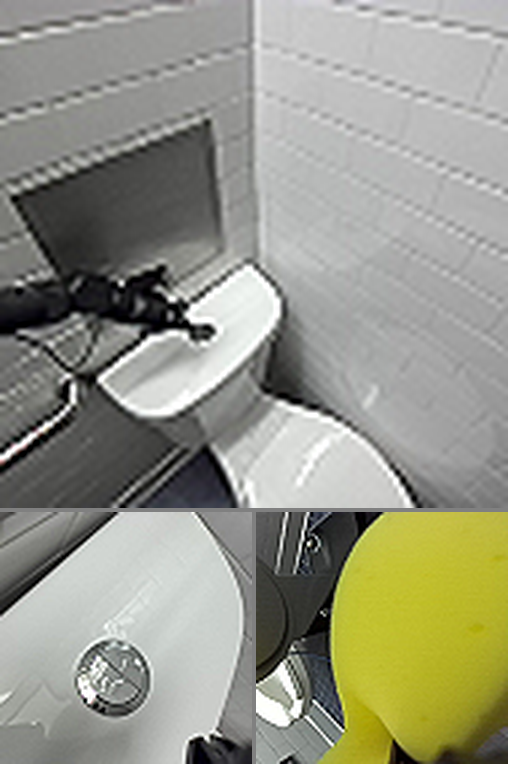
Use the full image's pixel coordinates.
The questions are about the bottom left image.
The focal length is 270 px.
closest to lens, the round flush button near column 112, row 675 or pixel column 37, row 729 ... pixel column 37, row 729
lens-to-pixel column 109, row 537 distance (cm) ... 25.1
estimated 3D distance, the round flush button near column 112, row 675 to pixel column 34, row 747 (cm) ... 7.2
